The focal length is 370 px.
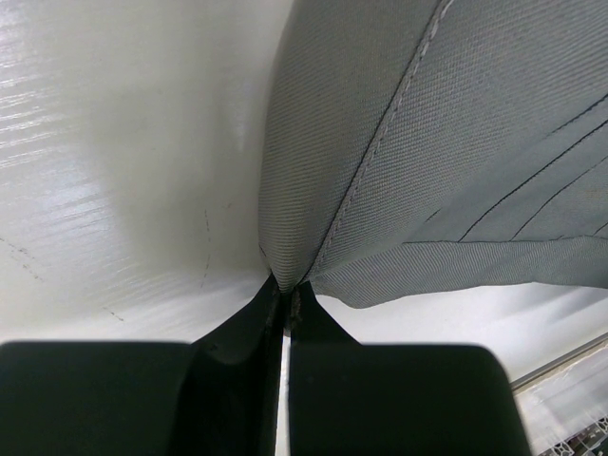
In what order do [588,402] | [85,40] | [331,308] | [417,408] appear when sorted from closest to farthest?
[417,408] < [85,40] < [331,308] < [588,402]

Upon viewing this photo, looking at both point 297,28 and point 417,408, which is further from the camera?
point 297,28

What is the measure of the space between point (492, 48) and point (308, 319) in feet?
0.317

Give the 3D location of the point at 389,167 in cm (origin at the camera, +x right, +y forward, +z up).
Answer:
(2.8, 12.5, 2.1)

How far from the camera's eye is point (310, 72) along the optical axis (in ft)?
0.338

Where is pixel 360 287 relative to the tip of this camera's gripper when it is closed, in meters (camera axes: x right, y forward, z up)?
(0.033, 0.029, -0.010)

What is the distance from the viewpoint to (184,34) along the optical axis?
0.089 metres

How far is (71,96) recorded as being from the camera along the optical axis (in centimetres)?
8.8

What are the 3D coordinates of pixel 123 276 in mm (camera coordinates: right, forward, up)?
(-61, 124, -15)

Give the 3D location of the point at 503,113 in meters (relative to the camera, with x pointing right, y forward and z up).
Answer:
(0.068, 0.126, 0.040)

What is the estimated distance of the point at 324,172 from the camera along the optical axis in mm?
119

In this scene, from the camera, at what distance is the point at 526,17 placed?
4.29 inches

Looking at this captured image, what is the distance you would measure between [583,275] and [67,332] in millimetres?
310

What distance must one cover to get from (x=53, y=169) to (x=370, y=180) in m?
0.092

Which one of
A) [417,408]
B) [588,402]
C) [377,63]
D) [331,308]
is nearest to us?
[417,408]

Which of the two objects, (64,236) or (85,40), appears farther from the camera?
(64,236)

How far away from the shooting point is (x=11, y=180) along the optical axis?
94mm

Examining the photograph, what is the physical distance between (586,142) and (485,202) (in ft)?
0.163

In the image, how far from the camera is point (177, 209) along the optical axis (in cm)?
11.7

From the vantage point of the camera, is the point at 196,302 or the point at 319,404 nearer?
the point at 319,404

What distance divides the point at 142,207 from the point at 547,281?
256 mm

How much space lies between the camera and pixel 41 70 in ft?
0.273

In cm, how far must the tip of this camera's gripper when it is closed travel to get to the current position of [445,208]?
7.2

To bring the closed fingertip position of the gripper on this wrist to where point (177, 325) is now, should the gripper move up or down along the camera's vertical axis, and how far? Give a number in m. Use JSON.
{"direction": "down", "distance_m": 0.021}

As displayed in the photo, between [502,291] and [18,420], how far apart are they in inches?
10.26

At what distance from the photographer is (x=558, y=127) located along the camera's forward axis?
0.148m

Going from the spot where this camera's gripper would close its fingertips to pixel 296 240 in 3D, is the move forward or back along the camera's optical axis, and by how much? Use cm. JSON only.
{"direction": "back", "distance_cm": 2.0}
